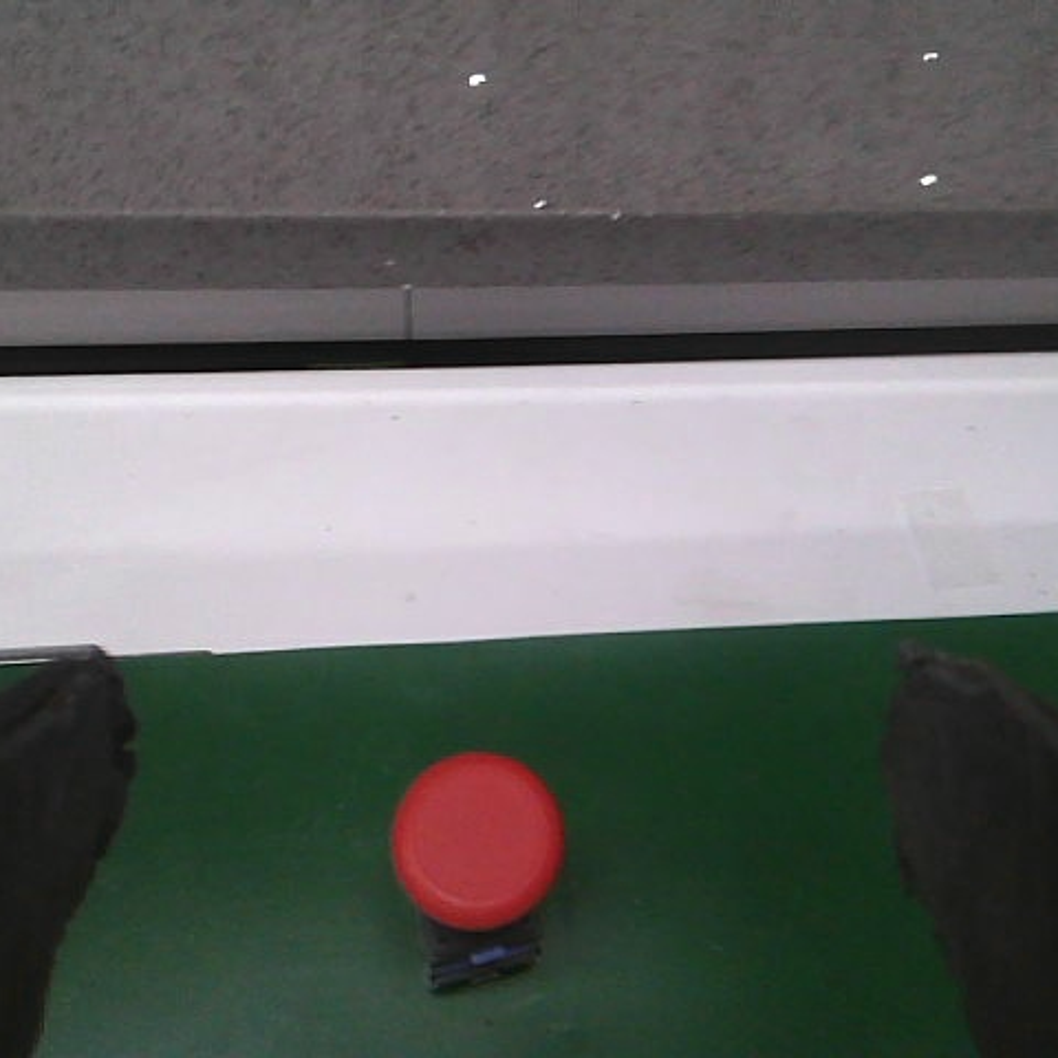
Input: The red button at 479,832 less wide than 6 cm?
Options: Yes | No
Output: Yes
